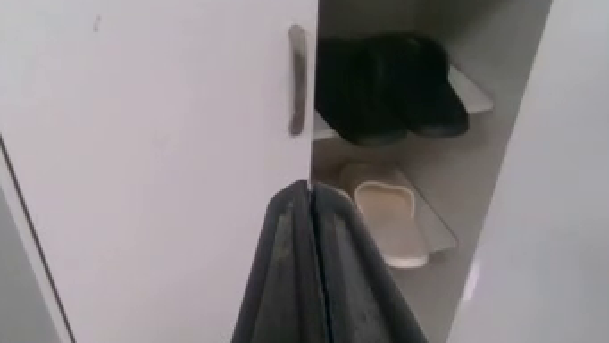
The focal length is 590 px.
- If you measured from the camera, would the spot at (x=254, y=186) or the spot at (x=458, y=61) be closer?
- the spot at (x=254, y=186)
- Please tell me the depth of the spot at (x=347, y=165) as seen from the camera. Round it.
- about 0.83 metres
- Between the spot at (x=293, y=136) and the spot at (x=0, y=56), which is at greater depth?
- the spot at (x=293, y=136)
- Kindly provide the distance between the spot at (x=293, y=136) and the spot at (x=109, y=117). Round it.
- about 0.15 metres
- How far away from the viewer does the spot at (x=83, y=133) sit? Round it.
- about 0.42 metres
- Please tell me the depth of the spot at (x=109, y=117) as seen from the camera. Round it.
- about 0.42 metres
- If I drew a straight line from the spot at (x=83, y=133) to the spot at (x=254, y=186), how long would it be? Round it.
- about 0.15 metres
